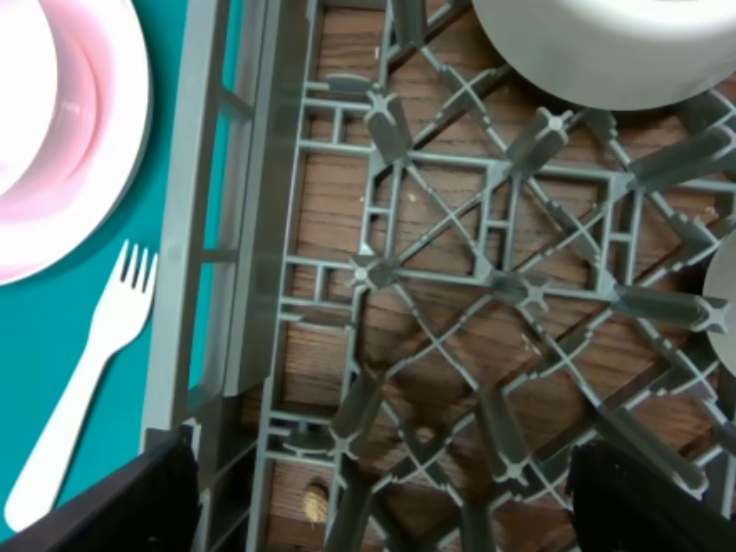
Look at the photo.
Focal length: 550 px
Is pixel (72, 445) in front of pixel (688, 393), as seen from the camera?
(A) No (B) Yes
(A) No

Is pixel (133, 442) in front of pixel (584, 9), as seen from the camera?
(A) No (B) Yes
(A) No

Is pixel (622, 94) in front of pixel (98, 192), as seen from the camera?
(A) Yes (B) No
(A) Yes

how far between pixel (170, 252) and pixel (622, 94)
(A) 4 cm (B) 8 cm (C) 17 cm (D) 2 cm
(C) 17 cm

depth of pixel (170, 252)
(A) 12 cm (B) 17 cm (C) 8 cm (D) 6 cm
(B) 17 cm

Tell me the distance between pixel (688, 393) and pixel (133, 442).
(A) 15 cm (B) 26 cm
(B) 26 cm

Could you work out the distance between pixel (72, 445) and pixel (98, 192)?
(A) 8 cm (B) 13 cm
(B) 13 cm

